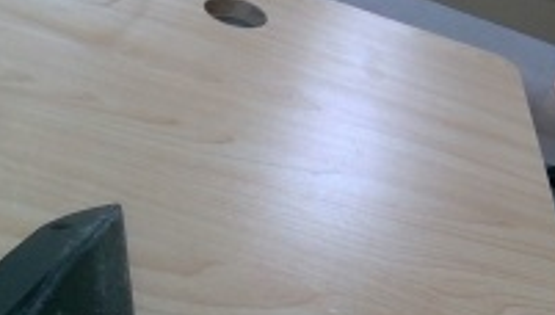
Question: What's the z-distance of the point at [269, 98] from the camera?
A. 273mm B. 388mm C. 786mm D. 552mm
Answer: B.

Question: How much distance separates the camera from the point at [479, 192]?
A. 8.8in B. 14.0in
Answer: B.

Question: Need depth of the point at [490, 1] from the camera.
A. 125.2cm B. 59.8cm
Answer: A.

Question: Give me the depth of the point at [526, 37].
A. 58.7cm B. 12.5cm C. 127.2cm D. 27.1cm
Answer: C.

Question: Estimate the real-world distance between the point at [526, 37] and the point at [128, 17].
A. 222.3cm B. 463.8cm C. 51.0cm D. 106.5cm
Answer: D.

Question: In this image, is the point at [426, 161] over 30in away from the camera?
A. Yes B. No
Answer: B.

